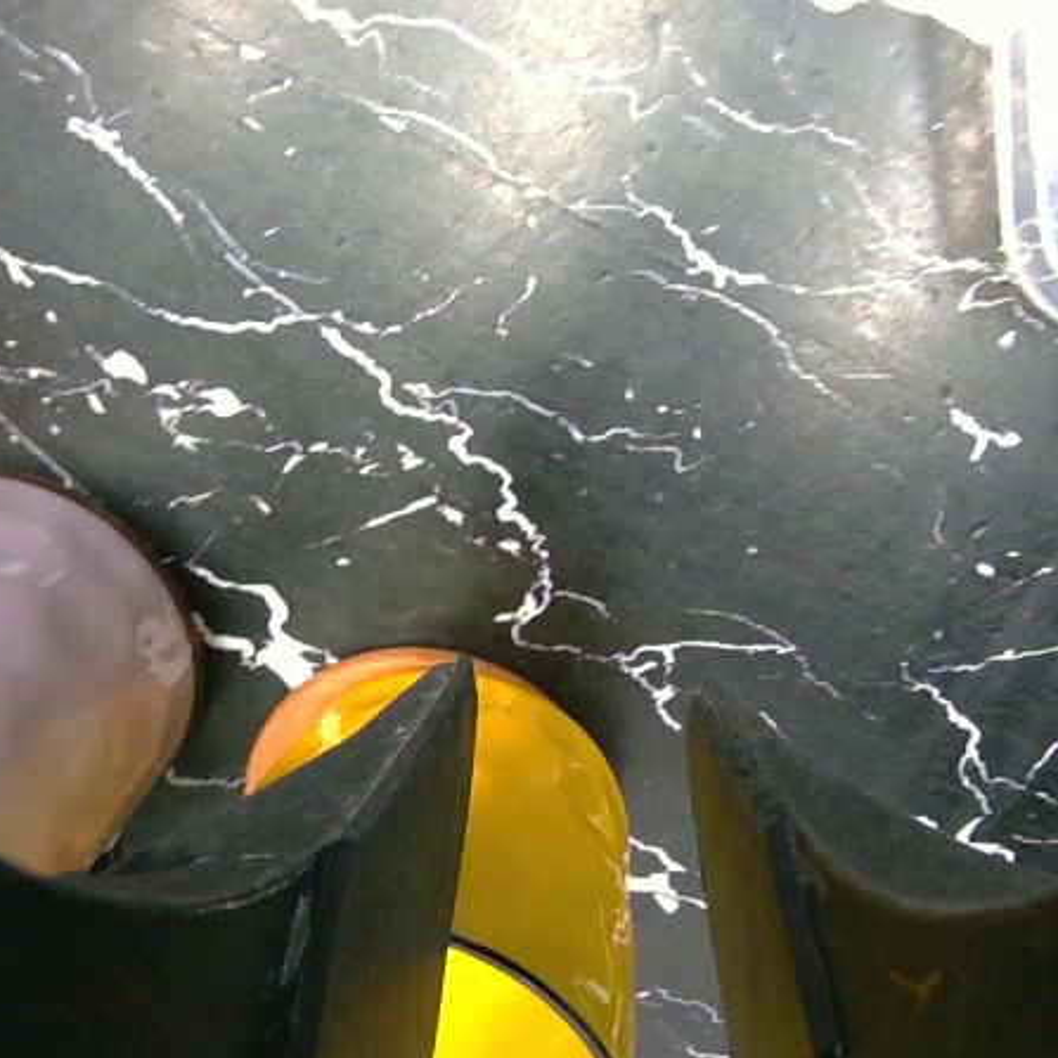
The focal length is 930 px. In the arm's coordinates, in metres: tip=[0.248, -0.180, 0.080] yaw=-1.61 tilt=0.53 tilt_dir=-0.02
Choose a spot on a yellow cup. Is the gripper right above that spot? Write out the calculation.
Yellow cup: at (545, 971)
Spot straight below the gripper: (585, 561)
Offset right in the picture ≈ -0.005 m
Offset up in the picture ≈ -0.033 m
Picture right, in the arm's axes = (cos(yaw), sin(yaw)) = (cos(-1.61), sin(-1.61)) = (-0.039, -0.999)
Picture up, in the arm's axes = (-sin(yaw), cos(yaw)) = (0.999, -0.039)
Move = offset right · picture right + offset up · picture up = -0.005 · (-0.039, -0.999) + (-0.033) · (0.999, -0.039) = (-0.033, 0.006) m
Target = tip + move = (0.248, -0.180) + (-0.033, 0.006) = (0.215, -0.174) m
Distance to move = √((-0.033)² + 0.006²) = 0.034 m
Lined up (within 0.02 m)? 0.034 ≥ 0.02, so no
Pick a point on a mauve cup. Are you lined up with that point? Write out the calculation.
Mauve cup: at (24, 661)
Spot straight below the gripper: (585, 561)
Offset right in the picture ≈ -0.098 m
Offset up in the picture ≈ -0.001 m
Picture right, in the arm's axes = (cos(yaw), sin(yaw)) = (cos(-1.61), sin(-1.61)) = (-0.039, -0.999)
Picture up, in the arm's axes = (-sin(yaw), cos(yaw)) = (0.999, -0.039)
Move = offset right · picture right + offset up · picture up = -0.098 · (-0.039, -0.999) + (-0.001) · (0.999, -0.039) = (0.003, 0.098) m
Target = tip + move = (0.248, -0.180) + (0.003, 0.098) = (0.251, -0.082) m
Distance to move = √(0.003² + 0.098²) = 0.098 m
Lined up (within 0.02 m)? 0.098 ≥ 0.02, so no
